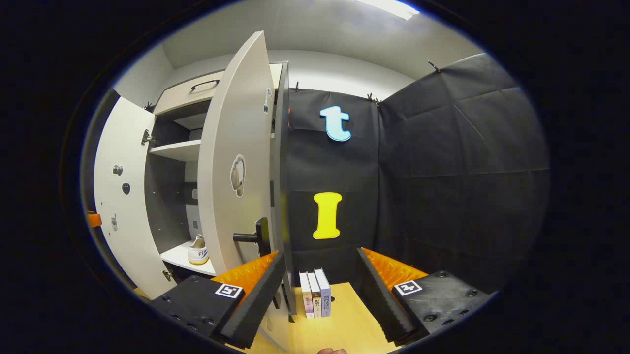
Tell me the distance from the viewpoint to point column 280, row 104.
~14.6 inches
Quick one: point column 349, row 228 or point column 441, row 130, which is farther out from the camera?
point column 349, row 228
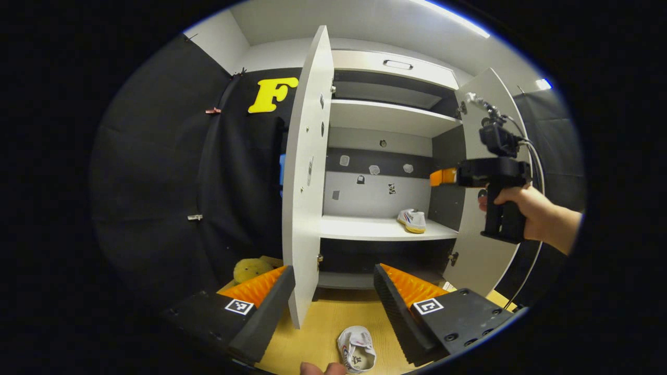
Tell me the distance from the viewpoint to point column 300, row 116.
~7.8 inches
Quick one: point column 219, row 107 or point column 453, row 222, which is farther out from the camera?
point column 219, row 107
